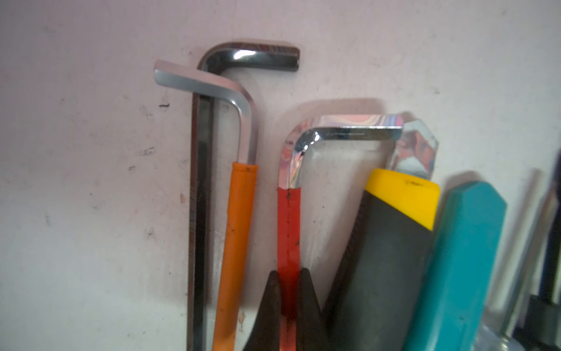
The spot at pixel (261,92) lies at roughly 9cm from the camera.
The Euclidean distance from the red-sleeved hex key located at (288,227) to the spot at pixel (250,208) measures 2cm.
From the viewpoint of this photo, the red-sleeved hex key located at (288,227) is 9cm away.
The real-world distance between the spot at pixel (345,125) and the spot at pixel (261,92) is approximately 4cm.
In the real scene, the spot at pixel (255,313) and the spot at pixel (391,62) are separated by 11cm, point to point.
